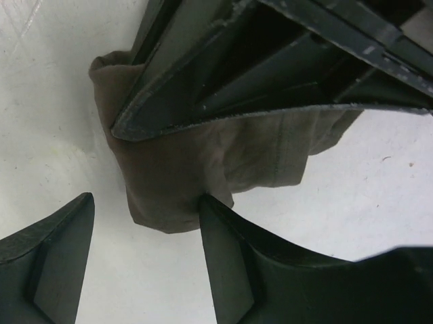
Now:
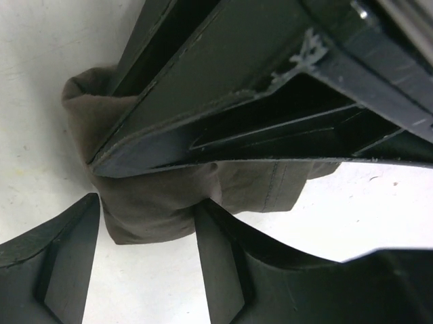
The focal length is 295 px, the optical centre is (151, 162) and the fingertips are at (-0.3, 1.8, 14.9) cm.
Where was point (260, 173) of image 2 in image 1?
[266, 146]
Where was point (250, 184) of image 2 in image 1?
[258, 159]
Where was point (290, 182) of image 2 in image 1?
[294, 152]
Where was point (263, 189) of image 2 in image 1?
[271, 162]
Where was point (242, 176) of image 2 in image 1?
[250, 152]
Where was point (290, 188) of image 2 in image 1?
[295, 158]
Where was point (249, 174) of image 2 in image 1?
[256, 149]
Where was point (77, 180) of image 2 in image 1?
[102, 159]
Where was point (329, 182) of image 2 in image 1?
[340, 163]
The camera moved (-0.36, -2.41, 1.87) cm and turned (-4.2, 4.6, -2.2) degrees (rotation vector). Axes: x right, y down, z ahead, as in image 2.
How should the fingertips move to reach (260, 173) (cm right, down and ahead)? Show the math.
Match in image 1: (266, 146)
Lens distortion: small
With the camera's turn undone = (266, 146) rotated by (4.2, -4.6, 2.2) degrees = (241, 129)
Shift in y = 129 - 173 = -44 px
Pixels from centre = 129 - 162 = -33 px
Depth = (focal length * move down - pixels from centre * move ahead) / shift = (295 * (-2.41) - (-33) * 1.87) / (-44) = (-710.95 - (-61.71)) / (-44) = -649.24 / (-44) = 14.8 cm
Right of the camera = (x - centre x) * depth / focal length = (260 - 151) * 14.8 / 295 = 5.5 cm
Down from the camera = (y - centre y) * depth / focal length = (173 - 162) * 14.8 / 295 = 0.6 cm
From the fingertips = (right, down, depth) - fingertips = (5.5, 0.6, 14.8) - (-0.3, 1.8, 14.9) = (5.8, -1.2, -0.1) cm
Would closing now pinch that exact spot? no
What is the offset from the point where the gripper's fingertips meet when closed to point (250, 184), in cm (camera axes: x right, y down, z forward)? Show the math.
Match in image 1: (258, 159)
Lens distortion: small
With the camera's turn undone = (258, 159) rotated by (4.2, -4.6, 2.2) degrees = (233, 141)
Shift in y = 141 - 184 = -43 px
Pixels from centre = 141 - 162 = -21 px
Depth = (focal length * move down - pixels from centre * move ahead) / shift = (295 * (-2.41) - (-21) * 1.87) / (-43) = (-710.95 - (-39.27)) / (-43) = -671.68 / (-43) = 15.6 cm
Right of the camera = (x - centre x) * depth / focal length = (250 - 151) * 15.6 / 295 = 5.2 cm
Down from the camera = (y - centre y) * depth / focal length = (184 - 162) * 15.6 / 295 = 1.2 cm
From the fingertips = (right, down, depth) - fingertips = (5.2, 1.2, 15.6) - (-0.3, 1.8, 14.9) = (5.5, -0.6, 0.7) cm
Would closing now pinch that exact spot? no
